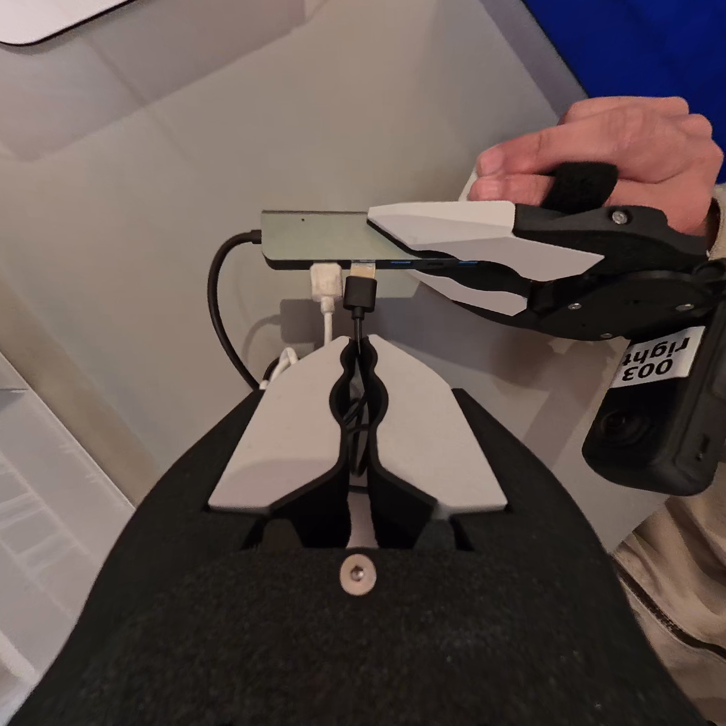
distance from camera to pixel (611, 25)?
Approx. 21.1cm
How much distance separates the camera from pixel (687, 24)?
Approx. 18.3cm
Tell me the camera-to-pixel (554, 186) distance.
Approx. 12.5cm
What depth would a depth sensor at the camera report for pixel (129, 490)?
Approx. 19.9cm
